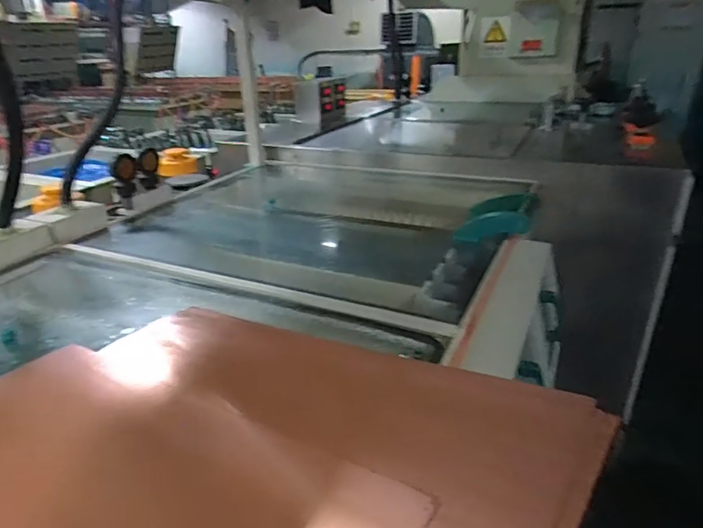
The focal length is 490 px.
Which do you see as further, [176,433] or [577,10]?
[577,10]

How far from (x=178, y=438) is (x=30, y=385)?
10.78 inches

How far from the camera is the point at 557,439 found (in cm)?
39.7

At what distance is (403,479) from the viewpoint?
0.39 meters

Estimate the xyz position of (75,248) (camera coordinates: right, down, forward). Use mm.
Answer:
(-619, -36, 1053)

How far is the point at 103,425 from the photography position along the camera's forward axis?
0.52 meters

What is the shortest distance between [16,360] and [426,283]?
0.74 metres

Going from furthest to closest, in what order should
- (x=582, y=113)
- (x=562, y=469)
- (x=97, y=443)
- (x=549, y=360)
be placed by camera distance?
1. (x=582, y=113)
2. (x=549, y=360)
3. (x=97, y=443)
4. (x=562, y=469)

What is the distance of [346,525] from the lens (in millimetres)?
366

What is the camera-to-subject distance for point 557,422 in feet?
1.35

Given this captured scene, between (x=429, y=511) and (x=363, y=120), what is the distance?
213.6cm

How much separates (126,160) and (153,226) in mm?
204

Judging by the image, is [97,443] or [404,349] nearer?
[97,443]

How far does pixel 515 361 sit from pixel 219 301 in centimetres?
57.8

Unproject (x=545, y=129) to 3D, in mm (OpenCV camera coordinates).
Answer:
(756, -528, 1951)

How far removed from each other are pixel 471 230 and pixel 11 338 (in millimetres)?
896

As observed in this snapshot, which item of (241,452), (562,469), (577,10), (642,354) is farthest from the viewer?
(577,10)

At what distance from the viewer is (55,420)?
0.53 meters

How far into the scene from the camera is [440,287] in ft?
3.42

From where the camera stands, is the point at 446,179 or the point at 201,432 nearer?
the point at 201,432

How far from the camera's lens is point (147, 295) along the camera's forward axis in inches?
34.79

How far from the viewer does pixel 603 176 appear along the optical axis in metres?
1.61

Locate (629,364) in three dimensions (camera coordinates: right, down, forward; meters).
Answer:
(0.898, 0.326, 1.629)
